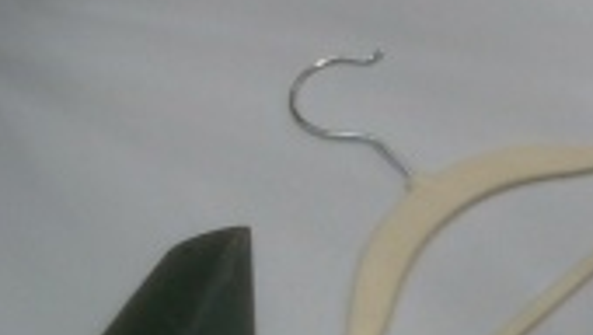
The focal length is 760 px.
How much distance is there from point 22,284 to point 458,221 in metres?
0.17

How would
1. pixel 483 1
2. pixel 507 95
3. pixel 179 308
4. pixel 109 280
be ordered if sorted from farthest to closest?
pixel 483 1 → pixel 507 95 → pixel 109 280 → pixel 179 308

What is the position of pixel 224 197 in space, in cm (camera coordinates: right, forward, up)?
(-2.8, 30.9, -1.2)

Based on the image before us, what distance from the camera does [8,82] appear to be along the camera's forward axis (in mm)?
365

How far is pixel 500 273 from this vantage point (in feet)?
0.89

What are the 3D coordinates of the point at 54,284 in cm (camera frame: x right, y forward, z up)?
(-9.0, 29.5, -4.5)

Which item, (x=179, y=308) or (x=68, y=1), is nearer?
(x=179, y=308)

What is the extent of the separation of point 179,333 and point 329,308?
0.20m

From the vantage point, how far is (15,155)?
33.7 centimetres

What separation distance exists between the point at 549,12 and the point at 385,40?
7.9 centimetres

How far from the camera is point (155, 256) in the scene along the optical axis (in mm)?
297

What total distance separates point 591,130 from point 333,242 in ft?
0.39

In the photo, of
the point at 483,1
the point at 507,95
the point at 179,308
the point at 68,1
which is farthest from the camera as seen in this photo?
the point at 68,1

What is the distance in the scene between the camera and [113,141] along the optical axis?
33.5 centimetres

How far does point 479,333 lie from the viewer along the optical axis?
0.26m

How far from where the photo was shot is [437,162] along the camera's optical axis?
1.008 ft

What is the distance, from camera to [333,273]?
28.1 cm

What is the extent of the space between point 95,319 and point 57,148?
0.285ft

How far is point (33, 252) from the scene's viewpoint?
0.30 m

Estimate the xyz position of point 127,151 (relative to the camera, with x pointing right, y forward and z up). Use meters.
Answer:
(-0.070, 0.330, 0.006)

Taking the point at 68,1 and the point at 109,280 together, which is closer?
the point at 109,280

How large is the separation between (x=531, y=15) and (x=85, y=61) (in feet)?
0.68

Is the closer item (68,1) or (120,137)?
(120,137)
